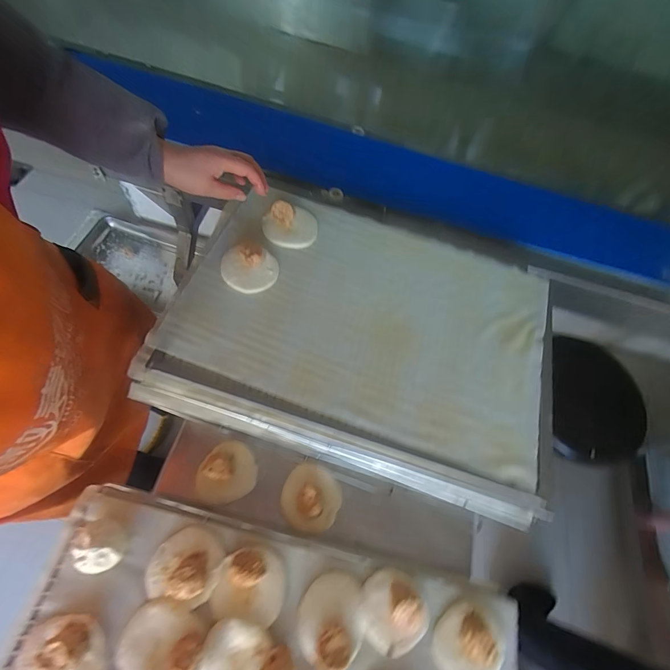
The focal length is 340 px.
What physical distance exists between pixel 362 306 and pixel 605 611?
1652mm

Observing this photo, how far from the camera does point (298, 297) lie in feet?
1.883

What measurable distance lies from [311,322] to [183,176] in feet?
0.895

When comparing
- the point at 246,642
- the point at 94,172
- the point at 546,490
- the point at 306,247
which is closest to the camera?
the point at 246,642

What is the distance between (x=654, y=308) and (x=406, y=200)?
0.643 metres

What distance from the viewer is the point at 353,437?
0.483 metres

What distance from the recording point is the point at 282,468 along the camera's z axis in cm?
54.7

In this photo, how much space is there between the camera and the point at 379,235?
640mm

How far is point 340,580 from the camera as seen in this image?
1.496ft

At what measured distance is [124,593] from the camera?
1.384 feet

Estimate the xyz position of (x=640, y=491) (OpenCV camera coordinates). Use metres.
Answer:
(1.241, 0.637, 1.391)

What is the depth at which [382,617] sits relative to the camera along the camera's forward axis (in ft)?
1.421

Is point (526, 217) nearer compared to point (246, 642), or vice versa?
point (246, 642)

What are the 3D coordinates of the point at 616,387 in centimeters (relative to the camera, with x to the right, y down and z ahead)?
(64.9, 12.0, 79.0)

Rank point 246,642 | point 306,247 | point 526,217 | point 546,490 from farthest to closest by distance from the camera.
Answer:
1. point 526,217
2. point 306,247
3. point 546,490
4. point 246,642

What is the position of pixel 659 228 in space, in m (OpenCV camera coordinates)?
(0.886, -0.292, 0.936)

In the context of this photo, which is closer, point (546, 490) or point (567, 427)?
point (546, 490)

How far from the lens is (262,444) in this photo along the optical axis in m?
0.557

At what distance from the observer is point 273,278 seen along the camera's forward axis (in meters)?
0.576

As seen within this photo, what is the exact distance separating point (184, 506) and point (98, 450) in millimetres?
197

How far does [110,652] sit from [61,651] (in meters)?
0.052

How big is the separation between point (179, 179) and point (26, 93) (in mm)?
165

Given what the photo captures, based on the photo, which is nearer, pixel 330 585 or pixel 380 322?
pixel 330 585
